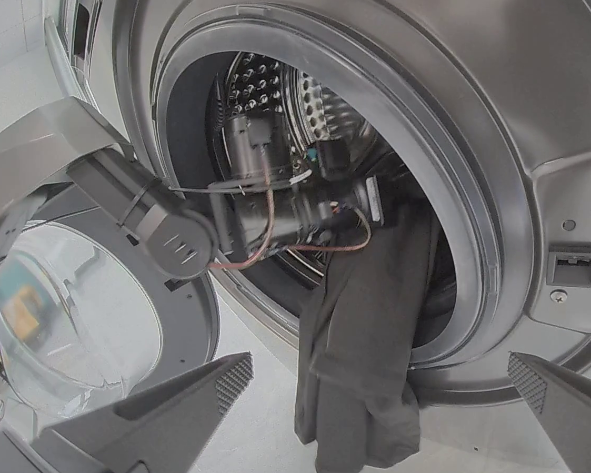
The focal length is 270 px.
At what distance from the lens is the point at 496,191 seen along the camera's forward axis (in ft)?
0.28

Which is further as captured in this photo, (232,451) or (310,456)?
(232,451)

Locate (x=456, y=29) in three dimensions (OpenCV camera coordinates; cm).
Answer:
(4.4, -6.3, 5.9)

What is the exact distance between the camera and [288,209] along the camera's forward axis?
0.730 ft

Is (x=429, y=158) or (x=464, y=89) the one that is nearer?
(x=464, y=89)

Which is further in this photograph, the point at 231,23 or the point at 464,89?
the point at 231,23

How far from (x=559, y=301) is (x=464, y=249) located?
55 mm

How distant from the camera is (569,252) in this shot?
0.241 feet

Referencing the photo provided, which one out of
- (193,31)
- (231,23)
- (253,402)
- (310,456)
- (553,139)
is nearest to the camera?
(553,139)

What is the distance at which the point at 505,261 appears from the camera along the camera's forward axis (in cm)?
9.9

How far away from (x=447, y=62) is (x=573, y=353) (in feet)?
0.55

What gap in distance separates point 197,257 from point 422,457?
1.609 ft

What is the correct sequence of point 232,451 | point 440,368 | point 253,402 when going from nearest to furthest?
point 440,368 → point 232,451 → point 253,402

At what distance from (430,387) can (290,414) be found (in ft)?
1.49

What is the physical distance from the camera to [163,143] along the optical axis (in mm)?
250

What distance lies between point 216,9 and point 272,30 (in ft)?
0.14

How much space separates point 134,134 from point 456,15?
338 mm

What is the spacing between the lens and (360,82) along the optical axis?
0.09 meters

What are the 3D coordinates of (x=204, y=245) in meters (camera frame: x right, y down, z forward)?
(-0.073, 0.007, 0.223)

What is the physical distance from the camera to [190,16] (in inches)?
5.09

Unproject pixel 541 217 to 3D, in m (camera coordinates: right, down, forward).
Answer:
(0.092, -0.006, 0.076)

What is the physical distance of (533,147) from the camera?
2.52 inches

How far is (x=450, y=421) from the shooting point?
26.6 cm
